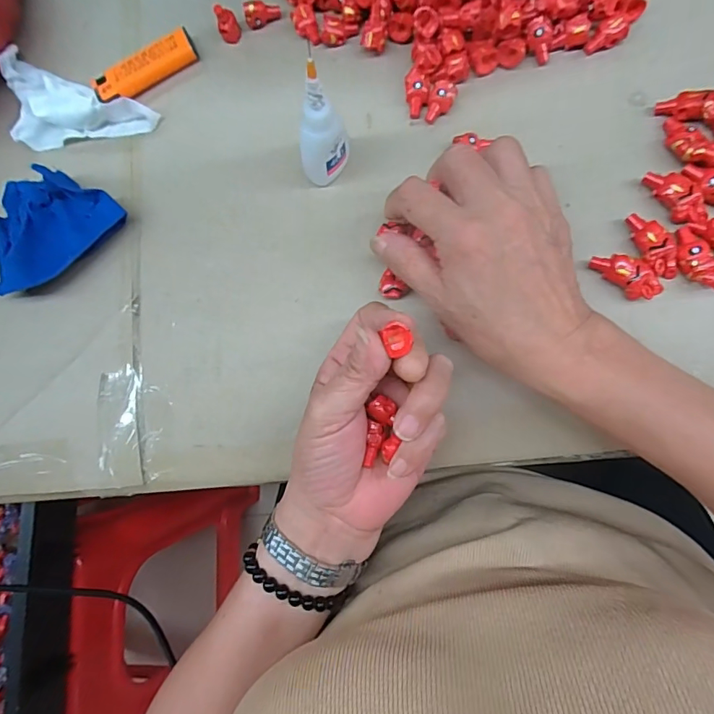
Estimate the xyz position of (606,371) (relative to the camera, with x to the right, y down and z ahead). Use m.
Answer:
(0.126, 0.007, 0.232)

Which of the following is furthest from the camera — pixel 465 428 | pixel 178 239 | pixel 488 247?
pixel 178 239

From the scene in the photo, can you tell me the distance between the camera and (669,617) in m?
0.189

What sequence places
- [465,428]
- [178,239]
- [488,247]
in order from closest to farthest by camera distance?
[488,247]
[465,428]
[178,239]

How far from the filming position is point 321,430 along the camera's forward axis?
23.4 centimetres

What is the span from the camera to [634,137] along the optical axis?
288mm

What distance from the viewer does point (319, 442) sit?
9.28 inches

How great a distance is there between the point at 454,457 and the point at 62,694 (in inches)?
22.38

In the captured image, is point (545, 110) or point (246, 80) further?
point (246, 80)

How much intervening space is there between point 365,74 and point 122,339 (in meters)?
0.250

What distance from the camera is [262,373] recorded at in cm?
30.1

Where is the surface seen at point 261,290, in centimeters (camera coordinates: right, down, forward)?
(-6.3, -4.4, 30.8)

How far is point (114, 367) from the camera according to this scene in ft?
1.037

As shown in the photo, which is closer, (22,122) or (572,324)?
(572,324)

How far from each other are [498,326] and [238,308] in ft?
0.556

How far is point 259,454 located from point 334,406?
0.321ft

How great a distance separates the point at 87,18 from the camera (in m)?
0.367

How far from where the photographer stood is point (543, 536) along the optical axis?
0.283 m

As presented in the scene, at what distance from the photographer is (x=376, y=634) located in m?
0.215

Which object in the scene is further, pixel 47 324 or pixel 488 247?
pixel 47 324

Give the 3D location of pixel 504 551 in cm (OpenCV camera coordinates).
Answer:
(8.8, 11.6, 27.5)

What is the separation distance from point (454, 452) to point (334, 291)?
0.424 ft

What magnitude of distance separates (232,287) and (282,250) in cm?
4.2
